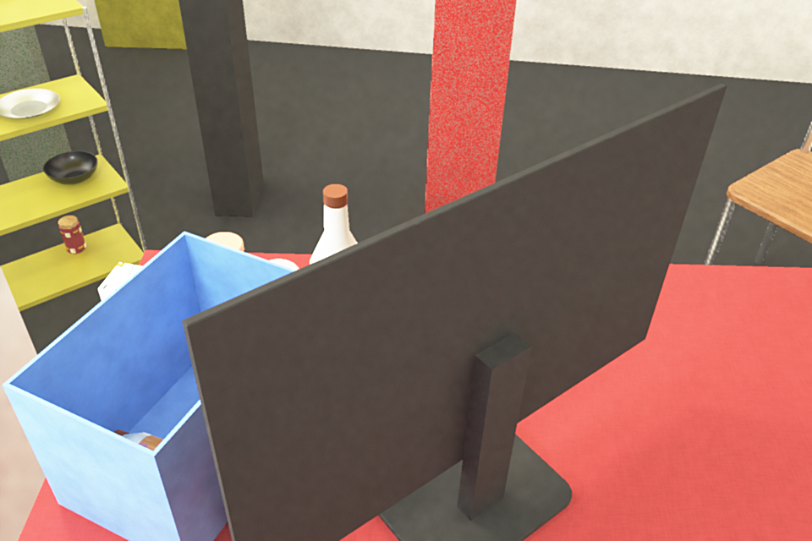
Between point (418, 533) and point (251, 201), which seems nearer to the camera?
point (418, 533)

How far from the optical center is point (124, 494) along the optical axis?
32.60 inches

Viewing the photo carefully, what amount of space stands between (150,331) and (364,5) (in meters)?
3.234

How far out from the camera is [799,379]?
3.719ft

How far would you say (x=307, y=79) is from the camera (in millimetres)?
3752

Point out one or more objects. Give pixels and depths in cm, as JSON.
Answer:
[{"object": "monitor", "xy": [444, 346], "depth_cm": 72.4}]

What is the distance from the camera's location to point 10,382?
2.636 ft

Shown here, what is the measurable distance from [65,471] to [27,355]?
70.9cm

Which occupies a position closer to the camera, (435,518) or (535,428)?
(435,518)

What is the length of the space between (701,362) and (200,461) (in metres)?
0.751

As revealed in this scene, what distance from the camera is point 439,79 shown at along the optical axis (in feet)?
7.565

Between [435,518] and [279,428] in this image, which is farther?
[435,518]

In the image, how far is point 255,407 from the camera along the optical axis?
596mm

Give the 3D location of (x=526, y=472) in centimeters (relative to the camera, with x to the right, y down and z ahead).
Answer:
(15.5, 26.0, 98.2)

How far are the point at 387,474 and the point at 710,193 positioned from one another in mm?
2650

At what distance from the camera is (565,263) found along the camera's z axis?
2.576 feet

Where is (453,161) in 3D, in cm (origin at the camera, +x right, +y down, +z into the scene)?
(15.6, -35.5, 249.2)

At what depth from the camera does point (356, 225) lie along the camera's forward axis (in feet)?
9.356
